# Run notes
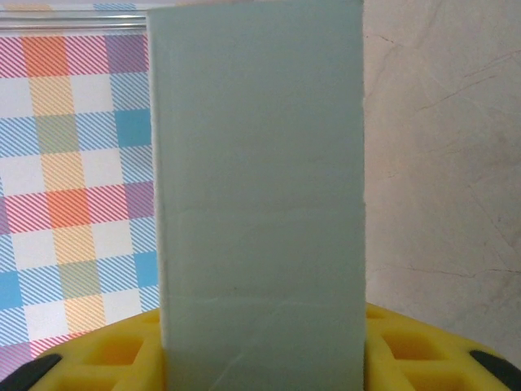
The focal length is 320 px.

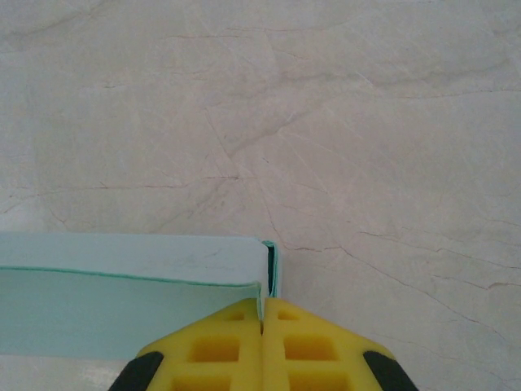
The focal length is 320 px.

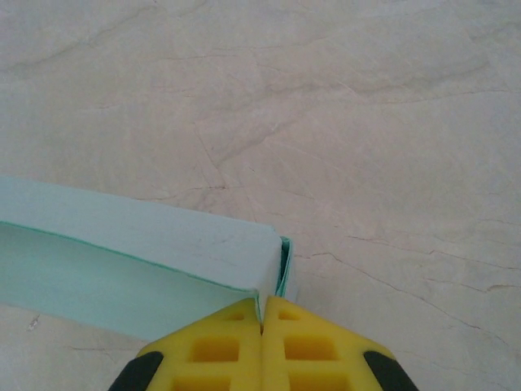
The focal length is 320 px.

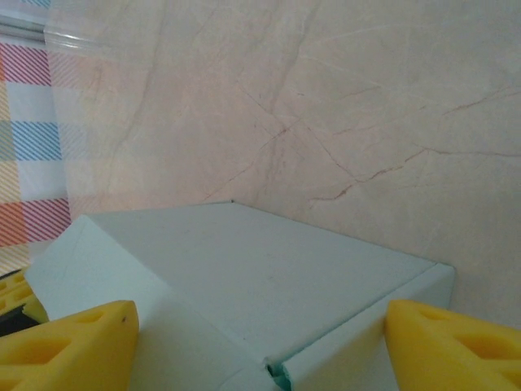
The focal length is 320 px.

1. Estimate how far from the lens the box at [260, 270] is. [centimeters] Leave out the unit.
11.5
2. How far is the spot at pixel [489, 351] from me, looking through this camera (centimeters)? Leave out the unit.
7.1
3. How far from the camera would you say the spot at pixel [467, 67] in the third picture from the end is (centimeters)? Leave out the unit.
21.9
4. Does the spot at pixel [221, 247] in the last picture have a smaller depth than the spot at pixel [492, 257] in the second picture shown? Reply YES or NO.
YES
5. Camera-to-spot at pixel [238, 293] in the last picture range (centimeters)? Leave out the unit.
9.6
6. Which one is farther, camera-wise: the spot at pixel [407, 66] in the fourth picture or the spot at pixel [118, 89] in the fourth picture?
spot at pixel [118, 89] in the fourth picture
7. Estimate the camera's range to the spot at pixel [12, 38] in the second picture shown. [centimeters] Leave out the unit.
26.7
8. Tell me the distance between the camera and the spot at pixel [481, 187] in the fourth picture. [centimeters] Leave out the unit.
12.2
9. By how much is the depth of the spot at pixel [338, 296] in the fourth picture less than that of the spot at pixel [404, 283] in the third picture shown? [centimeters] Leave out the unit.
9.0
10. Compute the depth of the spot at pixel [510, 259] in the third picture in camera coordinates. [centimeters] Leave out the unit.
18.3
